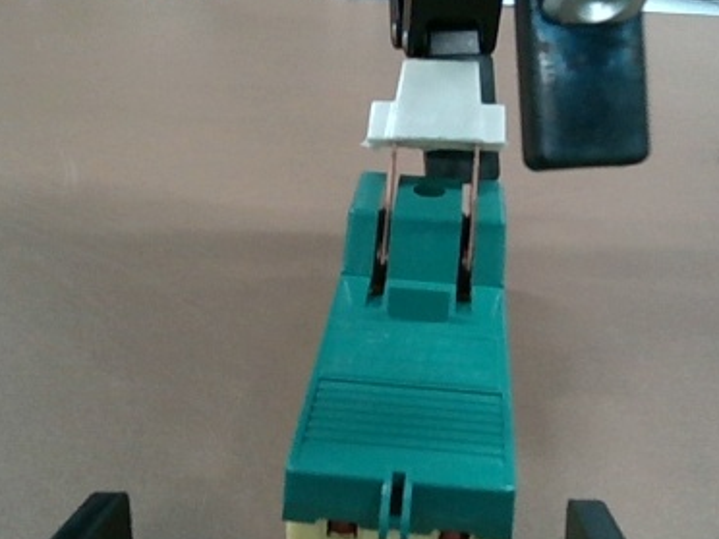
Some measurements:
Q: Of the point at <8, 105> and the load switch @ <402, 387>, which has the smaller depth?
A: the load switch @ <402, 387>
Q: Tell which is farther away: the point at <238, 447> or the point at <207, 66>.
A: the point at <207, 66>
Q: Compare the point at <470, 296> with the point at <377, 362>: which one is closer to the camera?
A: the point at <377, 362>
Q: For this image, determine the depth of the point at <227, 462>.
A: 18.0 cm
Q: the camera and the point at <310, 41> more than 40 cm apart? Return a boolean.
A: true
